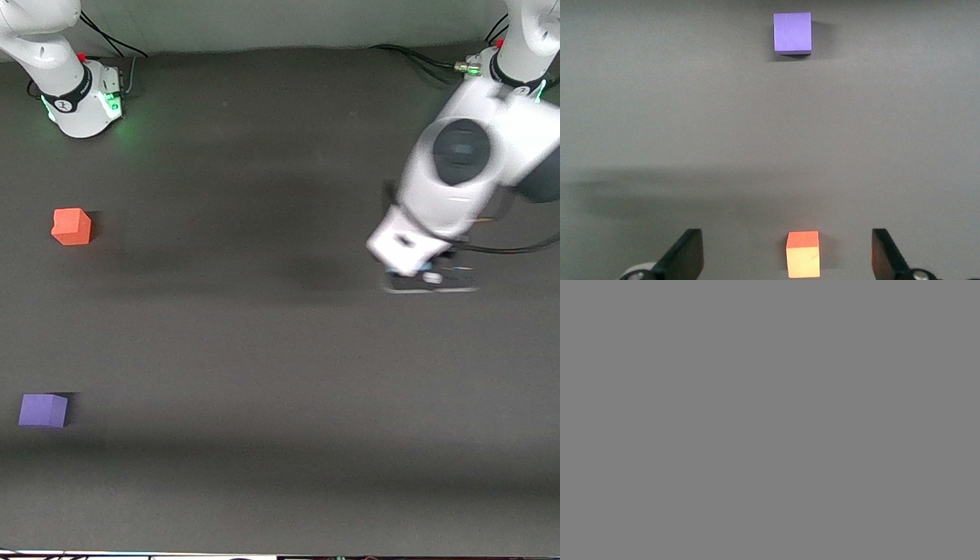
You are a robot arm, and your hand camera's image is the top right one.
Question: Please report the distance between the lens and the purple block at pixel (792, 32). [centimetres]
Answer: around 47.8 centimetres

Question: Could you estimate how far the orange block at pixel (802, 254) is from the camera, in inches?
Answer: around 21.4 inches

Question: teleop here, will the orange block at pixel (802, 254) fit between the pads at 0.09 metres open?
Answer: yep

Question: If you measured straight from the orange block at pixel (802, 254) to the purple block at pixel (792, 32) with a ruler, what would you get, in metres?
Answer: around 0.401 metres

